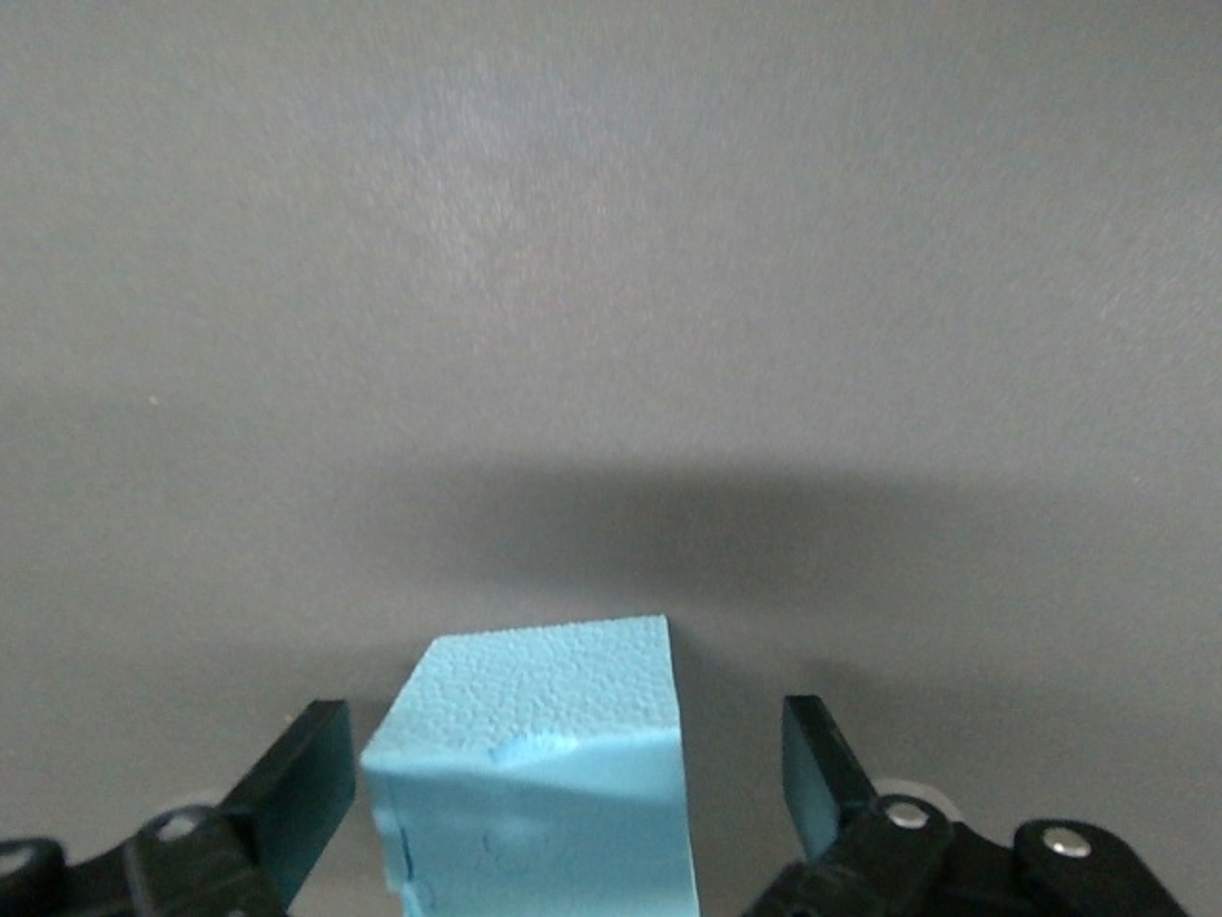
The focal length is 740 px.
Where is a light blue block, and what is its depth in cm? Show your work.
Pixel: (524, 763)
Edges: (372, 795), (682, 765)
Apparent span = √((682 − 372)² + (795 − 765)²) = 311 px
Actual span ≈ 5.5 cm
Depth = focal length × actual span / apparent span = 740 × 5.5 / 311 = 13.1 cm
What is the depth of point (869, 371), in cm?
17.7
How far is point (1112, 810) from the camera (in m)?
0.191
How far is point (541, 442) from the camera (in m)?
0.179
